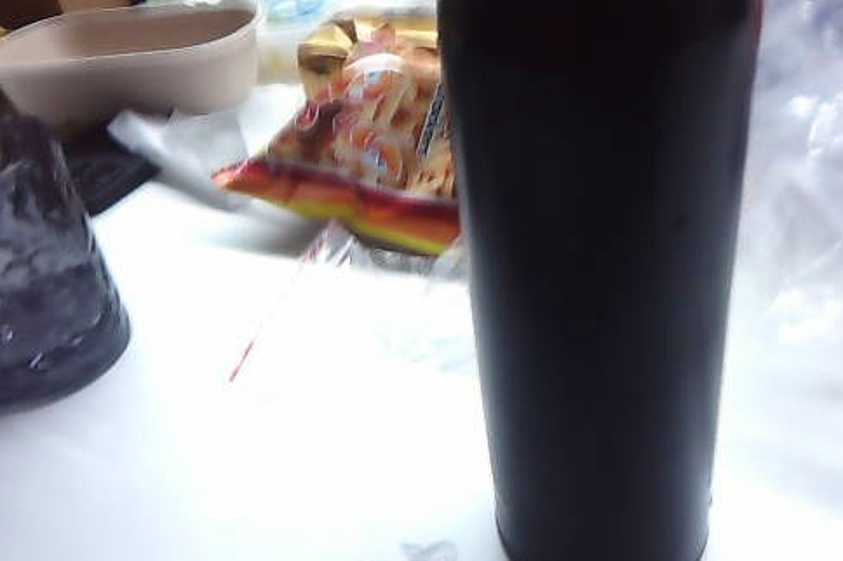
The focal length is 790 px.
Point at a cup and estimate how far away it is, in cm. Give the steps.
Pixel: (11, 300)
Opposite edges: (14, 115), (14, 405)
Size in pixels = 405 − 115 = 290 px
Actual size ≈ 11.6 cm
Depth = focal length × actual size / size in pixels = 790 × 11.6 / 290 = 31.6 cm
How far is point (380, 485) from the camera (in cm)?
27.0
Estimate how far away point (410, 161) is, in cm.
37.3
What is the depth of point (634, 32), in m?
0.134
